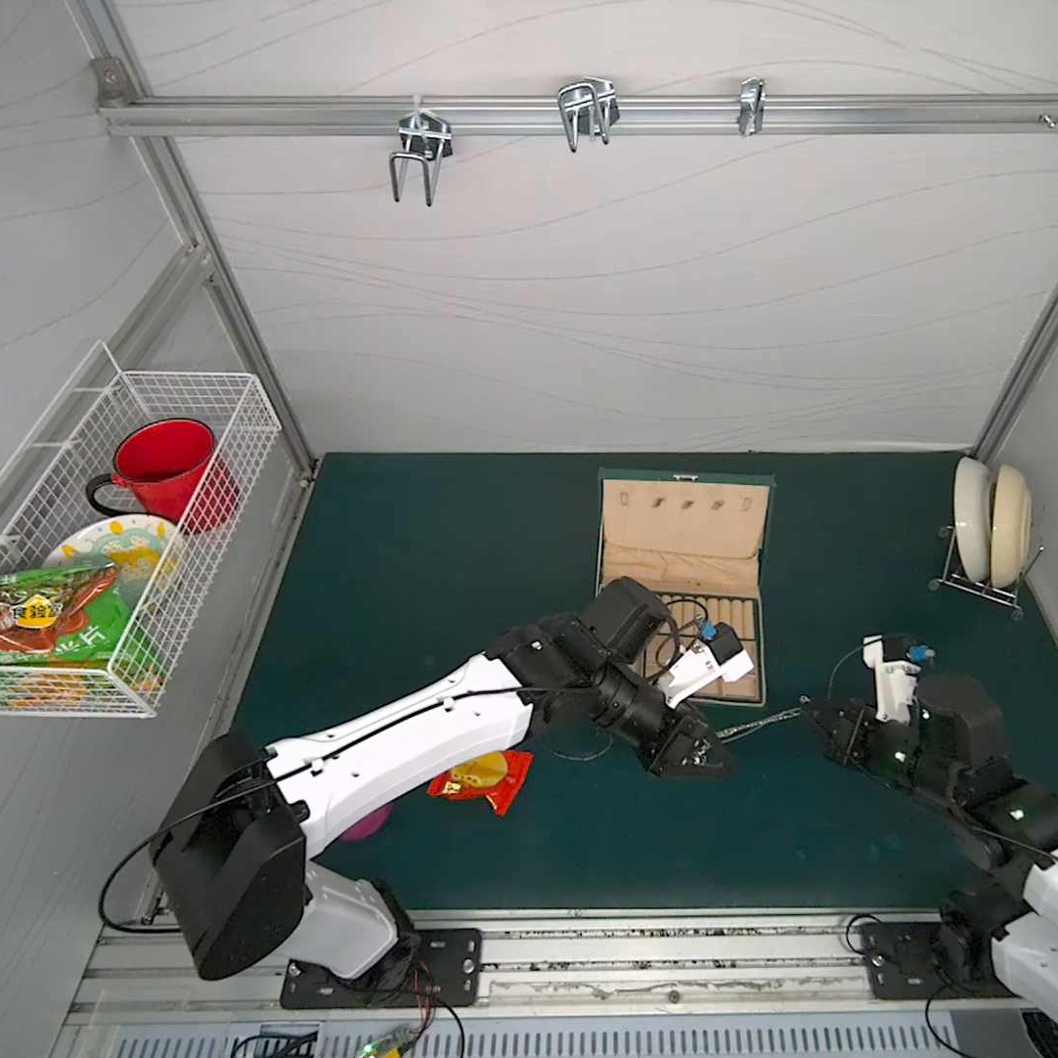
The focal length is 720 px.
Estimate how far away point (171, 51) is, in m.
0.80
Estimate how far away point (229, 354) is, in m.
1.05
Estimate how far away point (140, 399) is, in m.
0.79
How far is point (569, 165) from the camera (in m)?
0.89
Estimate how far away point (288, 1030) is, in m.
0.74
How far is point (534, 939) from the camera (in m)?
0.78
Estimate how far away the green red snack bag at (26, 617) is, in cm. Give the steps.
True size ≈ 7.2 cm
Edges: (22, 571), (29, 663)
Apparent size = √((29 - 22)² + (663 - 571)²) = 92 px
Depth = focal length × true size / apparent size = 720 × 7.2 / 92 = 56.3 cm
